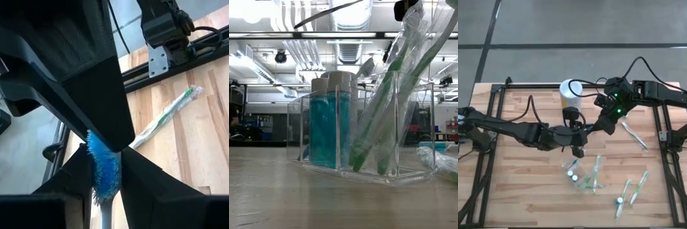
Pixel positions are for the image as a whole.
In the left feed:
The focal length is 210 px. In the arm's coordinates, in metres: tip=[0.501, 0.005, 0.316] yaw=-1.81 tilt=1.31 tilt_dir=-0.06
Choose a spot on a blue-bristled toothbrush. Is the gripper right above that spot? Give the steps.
Blue-bristled toothbrush: pixel (102, 168)
Spot straight below the gripper: (104, 152)
Offset right in the image ≈ 0.005 m
Offset up in the image ≈ -0.019 m
Image right, in the arm's axes = (cos(yaw), sin(yaw)) = (cos(-1.81), sin(-1.81)) = (-0.237, -0.972)
Image up, in the arm's axes = (-sin(yaw), cos(yaw)) = (0.972, -0.237)
Move = offset right × image right + offset up × image up = 0.005 × (-0.237, -0.972) + (-0.019) × (0.972, -0.237) = (-0.020, 0.000) m
New position = tip + move = (0.501, 0.005) + (-0.020, 0.000) = (0.481, 0.005) m
Distance to move = √((-0.020)² + 0.000²) = 0.02000 m
Lined up (within 0.02 m)? 0.02000 ≥ 0.02, so no
